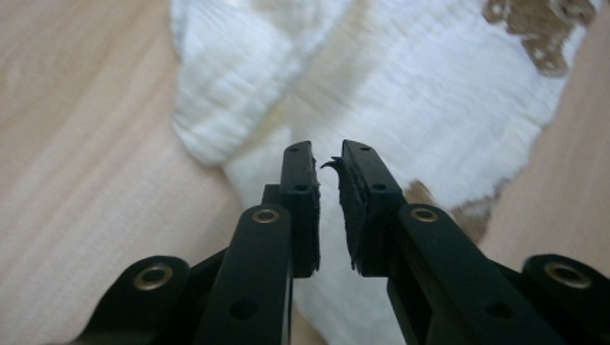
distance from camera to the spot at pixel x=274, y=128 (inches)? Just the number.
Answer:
6
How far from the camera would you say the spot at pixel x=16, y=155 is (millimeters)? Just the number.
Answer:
133
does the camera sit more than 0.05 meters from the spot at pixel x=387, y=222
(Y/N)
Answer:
Y.
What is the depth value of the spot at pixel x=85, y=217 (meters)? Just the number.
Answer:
0.13
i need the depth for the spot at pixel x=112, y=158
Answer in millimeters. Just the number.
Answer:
137
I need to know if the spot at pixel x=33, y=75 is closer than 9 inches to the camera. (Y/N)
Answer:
Y.
